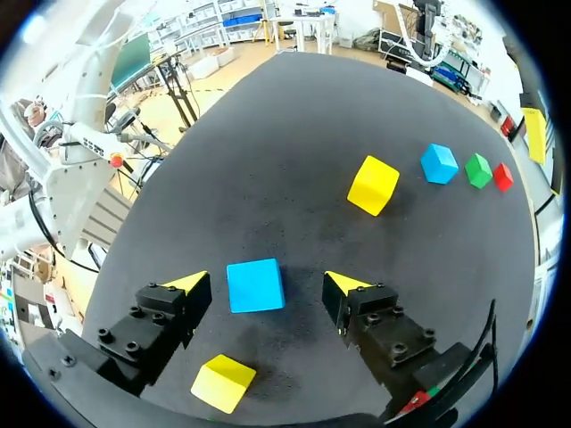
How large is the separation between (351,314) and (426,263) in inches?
4.22

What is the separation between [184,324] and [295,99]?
26.6cm

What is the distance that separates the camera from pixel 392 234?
0.131 meters

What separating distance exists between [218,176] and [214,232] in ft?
0.188

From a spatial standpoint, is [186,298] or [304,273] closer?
[186,298]

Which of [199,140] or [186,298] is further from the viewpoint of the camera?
[199,140]

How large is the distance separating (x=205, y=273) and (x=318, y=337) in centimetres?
8.8

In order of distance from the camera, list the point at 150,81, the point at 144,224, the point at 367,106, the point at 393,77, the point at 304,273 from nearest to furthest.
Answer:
the point at 304,273 → the point at 144,224 → the point at 367,106 → the point at 393,77 → the point at 150,81

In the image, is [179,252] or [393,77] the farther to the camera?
[393,77]

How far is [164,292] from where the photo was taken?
66 millimetres

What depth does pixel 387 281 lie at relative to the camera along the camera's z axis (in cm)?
11.5

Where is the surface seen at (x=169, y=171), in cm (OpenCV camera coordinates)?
(-12.1, -4.1, 19.4)

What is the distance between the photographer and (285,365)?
9.8cm

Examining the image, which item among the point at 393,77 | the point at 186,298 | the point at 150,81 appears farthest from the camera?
the point at 150,81

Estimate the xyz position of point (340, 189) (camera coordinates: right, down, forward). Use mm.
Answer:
(59, -15, 156)

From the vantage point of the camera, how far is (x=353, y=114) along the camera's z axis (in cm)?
20.2

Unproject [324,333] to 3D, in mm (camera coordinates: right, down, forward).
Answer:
(36, 88, 106)

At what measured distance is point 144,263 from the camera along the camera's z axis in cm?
14.5

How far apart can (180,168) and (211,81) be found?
2506 millimetres

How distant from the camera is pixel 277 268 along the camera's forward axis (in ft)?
0.340

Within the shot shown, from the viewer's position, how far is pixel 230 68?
7.009 feet

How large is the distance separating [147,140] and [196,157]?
43.1cm

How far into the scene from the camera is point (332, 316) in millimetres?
84
